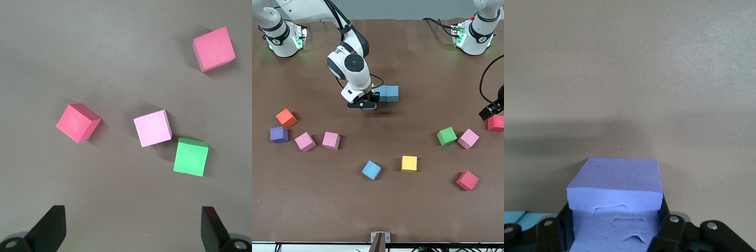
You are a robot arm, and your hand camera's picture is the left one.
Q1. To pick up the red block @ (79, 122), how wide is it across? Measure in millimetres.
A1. 80

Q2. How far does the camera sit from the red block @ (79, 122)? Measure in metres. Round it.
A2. 0.49

